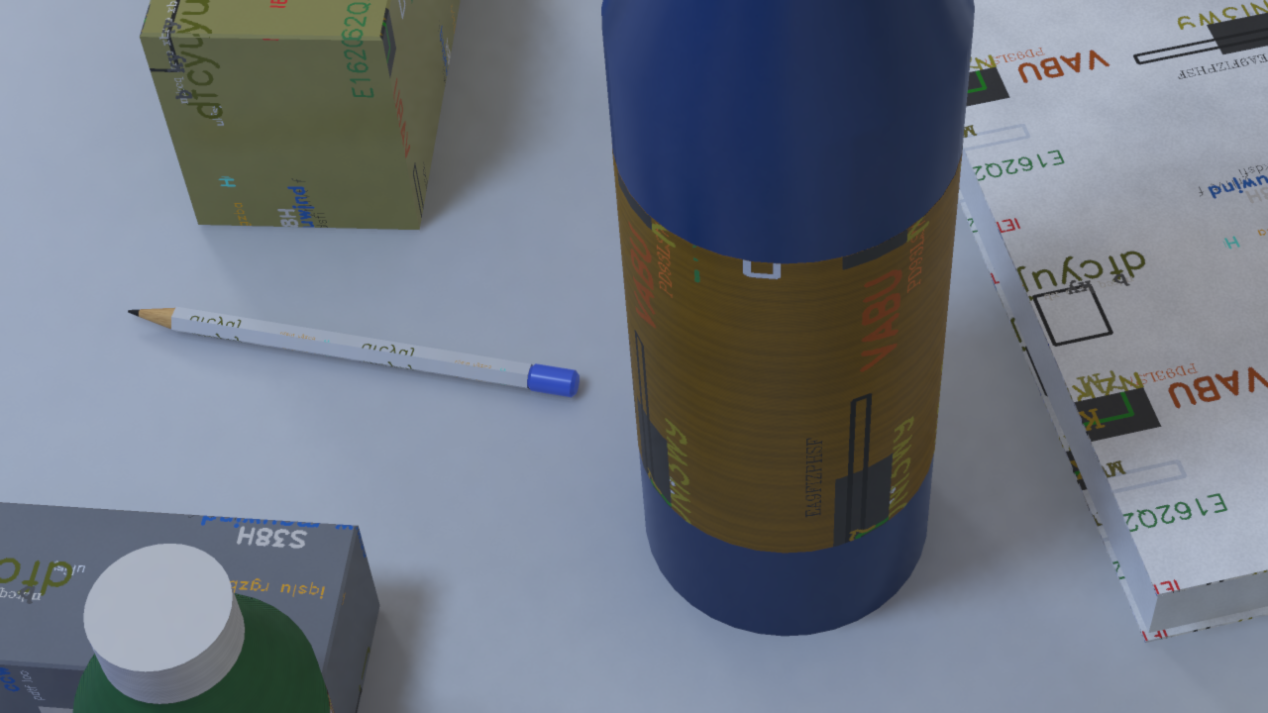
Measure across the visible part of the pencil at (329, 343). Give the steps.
Real size ≈ 13.6 cm
Edges: (128, 311), (577, 384)
Size in the image = √((577 − 128)² + (384 − 311)²) = 455 px
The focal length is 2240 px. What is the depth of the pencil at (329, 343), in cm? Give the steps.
Depth = focal length × real size / size in the image = 2240 × 13.6 / 455 = 67.0 cm
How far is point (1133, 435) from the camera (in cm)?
58.6
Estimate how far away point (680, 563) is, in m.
0.578
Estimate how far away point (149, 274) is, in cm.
66.9
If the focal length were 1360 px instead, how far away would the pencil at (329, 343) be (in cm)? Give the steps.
Depth = focal length × real size / size in the image = 1360 × 13.6 / 455 = 40.7 cm
